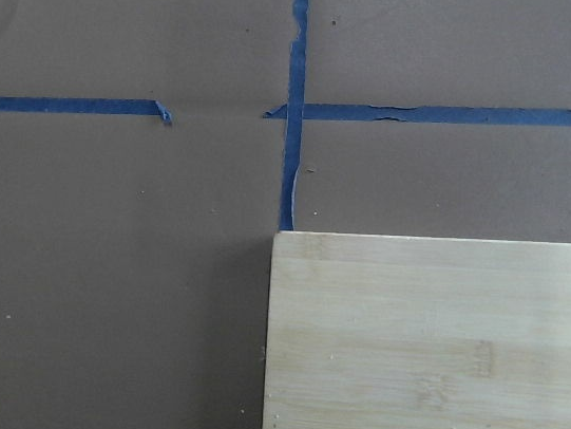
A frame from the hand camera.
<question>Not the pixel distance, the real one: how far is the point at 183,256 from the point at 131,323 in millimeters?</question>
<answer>Just about 52 mm.</answer>
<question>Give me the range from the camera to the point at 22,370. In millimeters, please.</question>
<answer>Its depth is about 301 mm.</answer>
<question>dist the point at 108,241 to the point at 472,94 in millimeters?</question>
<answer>My estimate is 243 mm.</answer>
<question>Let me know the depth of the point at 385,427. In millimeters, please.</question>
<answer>266 mm or so.</answer>
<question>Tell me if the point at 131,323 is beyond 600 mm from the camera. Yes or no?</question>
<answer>no</answer>
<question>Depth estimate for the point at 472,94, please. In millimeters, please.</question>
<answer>It's roughly 298 mm from the lens.</answer>
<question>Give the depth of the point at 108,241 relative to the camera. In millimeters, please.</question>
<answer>306 mm.</answer>
